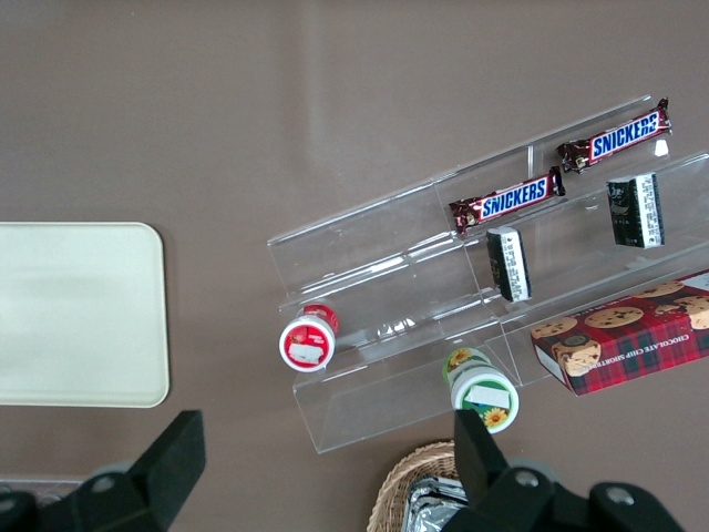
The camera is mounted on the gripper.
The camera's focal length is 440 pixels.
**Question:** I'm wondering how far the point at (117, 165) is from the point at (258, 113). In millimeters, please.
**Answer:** Approximately 199 mm

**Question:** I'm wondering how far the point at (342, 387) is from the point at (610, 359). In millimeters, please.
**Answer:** Approximately 330 mm

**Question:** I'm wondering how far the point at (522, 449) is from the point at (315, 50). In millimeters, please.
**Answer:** Approximately 593 mm

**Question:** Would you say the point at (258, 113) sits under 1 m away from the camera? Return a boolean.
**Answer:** True

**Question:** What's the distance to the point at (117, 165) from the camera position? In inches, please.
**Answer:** Approximately 22.8 in

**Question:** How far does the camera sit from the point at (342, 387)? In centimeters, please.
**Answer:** Approximately 58.4 cm

